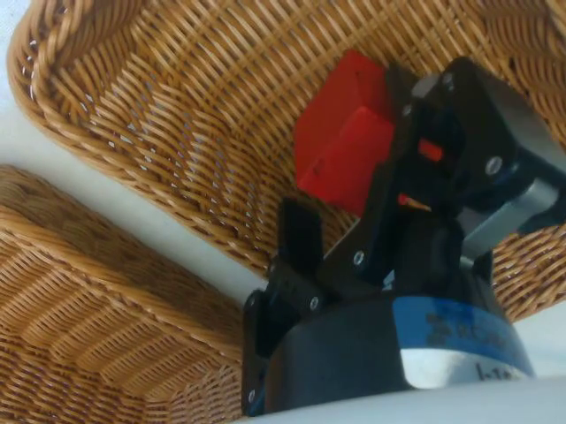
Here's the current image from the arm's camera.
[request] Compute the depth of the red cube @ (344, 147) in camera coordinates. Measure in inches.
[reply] 8.6 inches
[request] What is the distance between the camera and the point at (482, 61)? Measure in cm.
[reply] 26.7 centimeters
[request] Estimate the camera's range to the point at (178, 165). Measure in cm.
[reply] 25.8 centimeters
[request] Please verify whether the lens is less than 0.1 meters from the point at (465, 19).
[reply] no
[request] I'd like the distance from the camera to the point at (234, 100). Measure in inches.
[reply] 10.7 inches
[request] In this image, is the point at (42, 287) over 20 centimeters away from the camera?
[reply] yes
